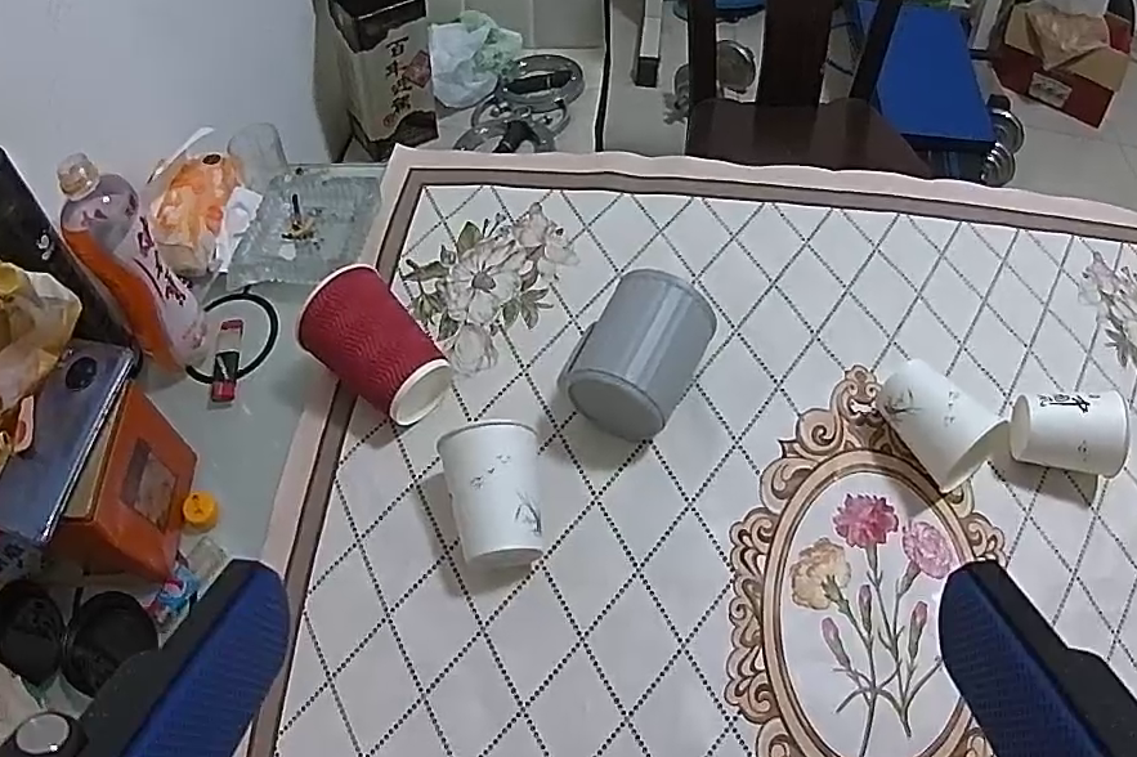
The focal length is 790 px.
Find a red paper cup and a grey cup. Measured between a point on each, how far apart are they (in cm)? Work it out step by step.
Red paper cup: at (357, 328), depth ≈ 56.5 cm
Grey cup: at (629, 370), depth ≈ 54.4 cm
Offset in the image plane ≈ 20.2 cm
Depth offset = 56.5 − 54.4 = 2.1 cm
Straight-line distance = √(offset in the image plane² + depth offset²) = √(20.2² + 2.1²) = 20.3 cm
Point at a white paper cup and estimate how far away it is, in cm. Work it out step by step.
Pixel: (492, 462)
Edges: (453, 500), (540, 495)
Apparent size = √((540 − 453)² + (500 − 495)²) = 87 px
True size ≈ 5.8 cm
Depth = focal length × true size / apparent size = 790 × 5.8 / 87 = 52.7 cm
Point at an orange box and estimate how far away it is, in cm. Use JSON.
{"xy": [121, 520], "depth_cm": 46.1}
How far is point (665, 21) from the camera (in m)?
2.215
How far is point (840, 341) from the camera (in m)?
0.643
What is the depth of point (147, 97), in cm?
70.5
